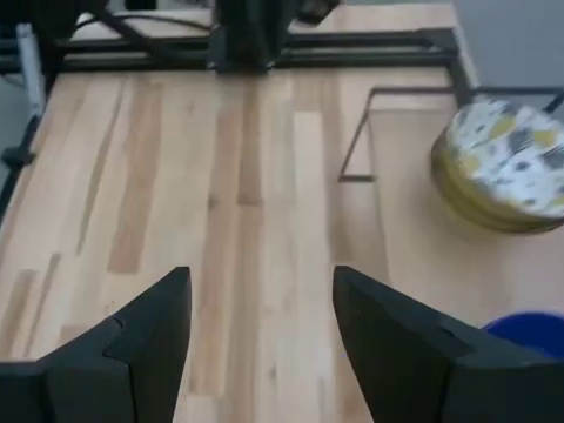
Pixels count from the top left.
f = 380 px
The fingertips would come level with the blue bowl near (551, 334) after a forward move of 13.1 centimetres.
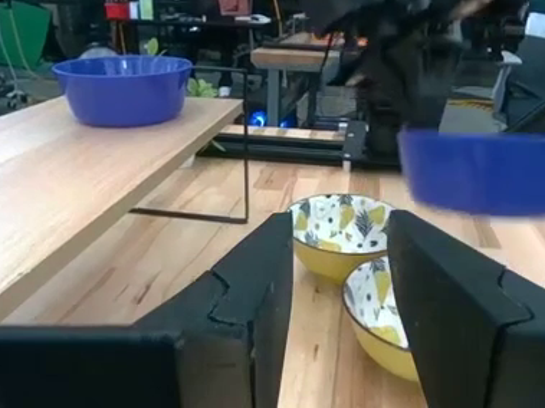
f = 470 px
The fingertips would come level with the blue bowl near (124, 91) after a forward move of 27.5 centimetres.
